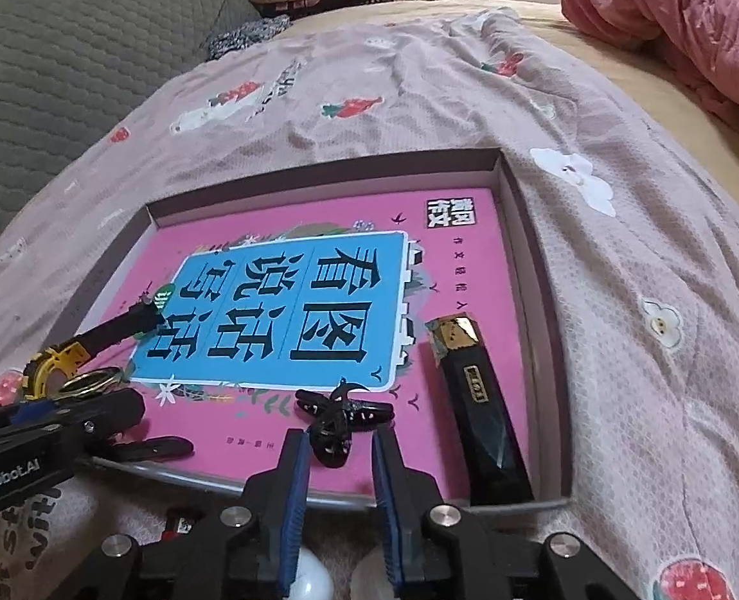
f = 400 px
Measured from the camera, is the gold cap @ x=456, y=332 farther than pixel x=108, y=306?
=> no
Identify whichever of pixel x=398, y=510 and the small black hair clip @ x=338, y=420 lies farther from the camera.
=> the small black hair clip @ x=338, y=420
Can you estimate how far pixel x=180, y=391 is from the small black hair clip @ x=338, y=420? Give it in inches.
=> 3.9 inches
